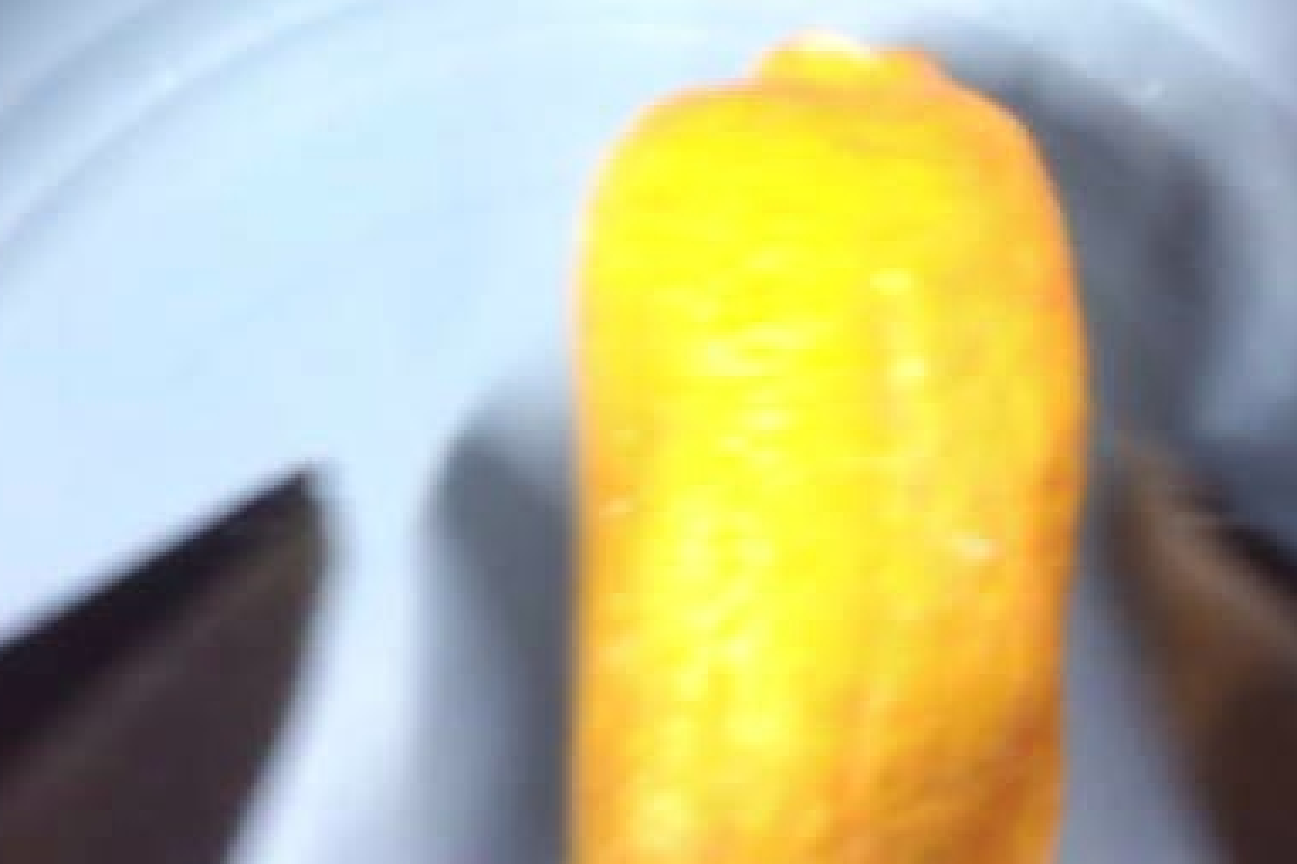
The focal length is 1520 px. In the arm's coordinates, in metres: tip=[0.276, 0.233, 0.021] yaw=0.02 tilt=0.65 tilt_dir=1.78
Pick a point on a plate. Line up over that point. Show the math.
Plate: at (147, 181)
Going straight down, the gripper lands at: (734, 504)
Error right in the picture ≈ -0.060 m
Error up in the picture ≈ 0.031 m
Picture right, in the arm's axes = (cos(yaw), sin(yaw)) = (cos(0.02), sin(0.02)) = (1.000, 0.020)
Picture up, in the arm's axes = (-sin(yaw), cos(yaw)) = (-0.020, 1.000)
Move = error right * picture right + error up * picture up = -0.060 * (1.000, 0.020) + 0.031 * (-0.020, 1.000) = (-0.061, 0.030) m
New position = tip + move = (0.276, 0.233) + (-0.061, 0.030) = (0.215, 0.263) m
Length of the move = sqrt((-0.061)^2 + 0.030^2) = 0.068 m
Lined up to begin with (within 0.02 m)? 0.068 >= 0.02, so no
